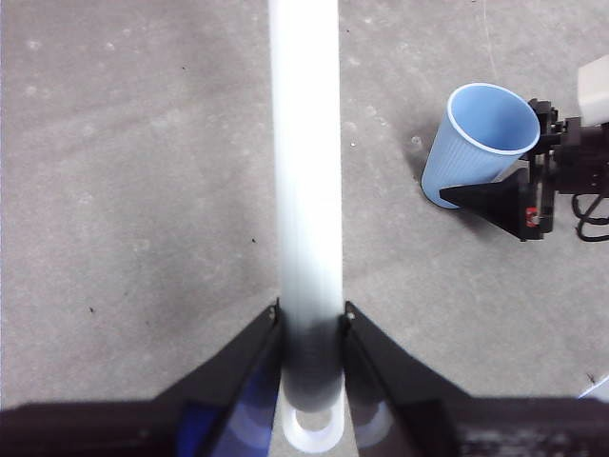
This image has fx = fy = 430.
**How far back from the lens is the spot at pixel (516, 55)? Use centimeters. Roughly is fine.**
62

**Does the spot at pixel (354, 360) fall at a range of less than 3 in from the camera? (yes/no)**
No.

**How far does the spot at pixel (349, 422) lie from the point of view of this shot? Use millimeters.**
346

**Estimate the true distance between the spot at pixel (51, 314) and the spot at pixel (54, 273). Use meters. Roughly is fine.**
0.04

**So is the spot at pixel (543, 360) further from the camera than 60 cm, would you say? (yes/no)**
No.

